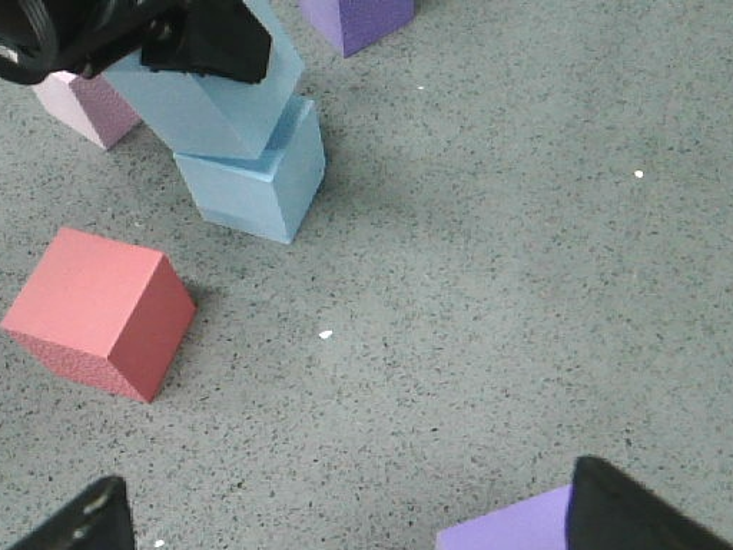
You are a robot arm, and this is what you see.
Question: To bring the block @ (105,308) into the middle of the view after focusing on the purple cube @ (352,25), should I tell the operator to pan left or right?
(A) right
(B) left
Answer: B

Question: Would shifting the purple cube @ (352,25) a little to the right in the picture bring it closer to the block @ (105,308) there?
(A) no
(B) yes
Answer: A

